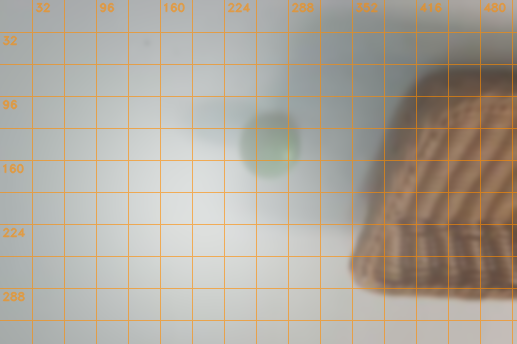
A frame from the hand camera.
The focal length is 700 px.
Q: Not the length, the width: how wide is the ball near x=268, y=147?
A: ~0.044 m
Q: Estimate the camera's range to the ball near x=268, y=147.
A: ~0.487 m
